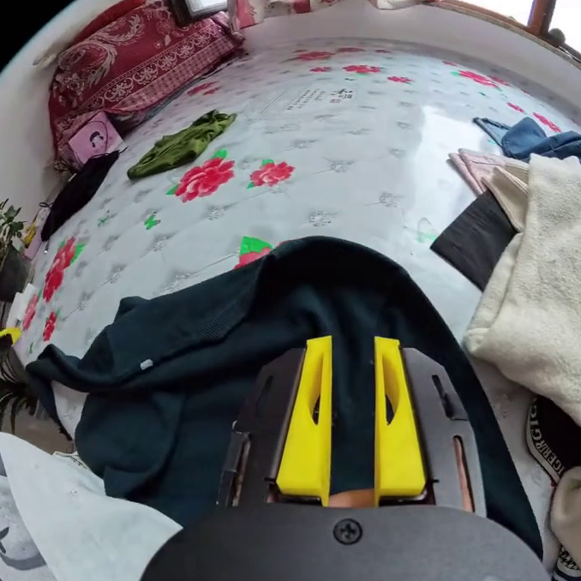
1. What depth does the camera see the surface at (257, 291) at (millimeters)?
292
2. What depth does the camera see the surface at (190, 277) at (millimeters)?
367
3. What depth does the camera see the surface at (467, 194) at (millimeters)?
329
4. What depth does the camera see the surface at (286, 254) at (millimeters)?
278
5. What depth does the camera see the surface at (301, 189) at (millimeters)?
398
